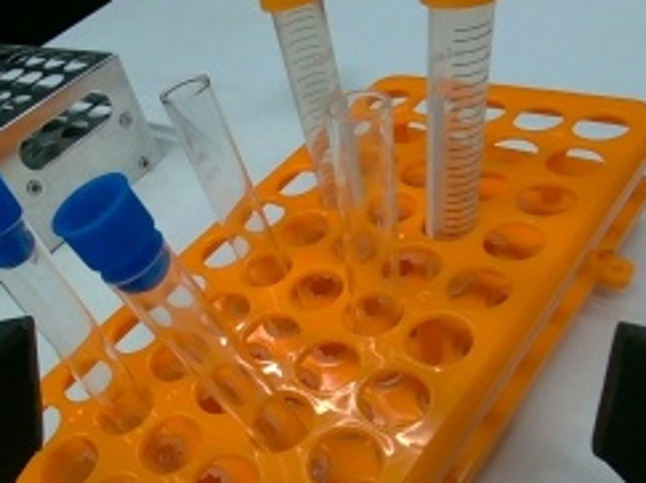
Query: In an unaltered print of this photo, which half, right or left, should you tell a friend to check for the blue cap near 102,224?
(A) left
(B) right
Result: (A) left
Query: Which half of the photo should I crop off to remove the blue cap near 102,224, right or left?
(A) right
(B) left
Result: (B) left
